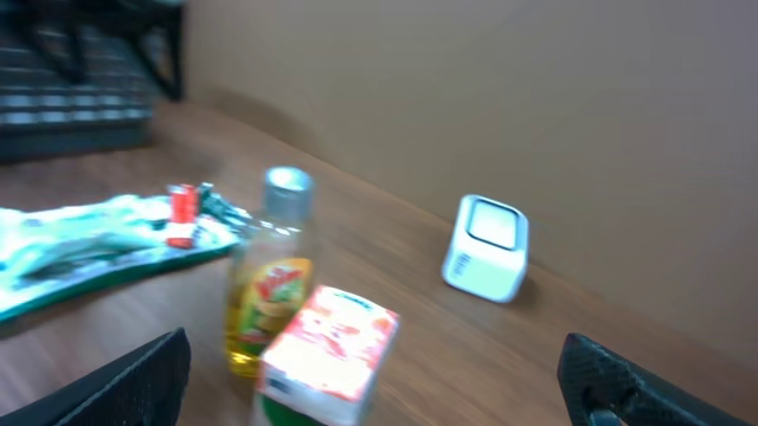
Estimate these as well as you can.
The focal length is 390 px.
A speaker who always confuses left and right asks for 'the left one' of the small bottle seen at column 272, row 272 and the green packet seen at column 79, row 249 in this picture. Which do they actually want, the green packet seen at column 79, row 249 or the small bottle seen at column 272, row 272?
The small bottle.
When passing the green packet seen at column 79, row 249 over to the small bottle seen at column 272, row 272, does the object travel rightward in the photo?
Yes.
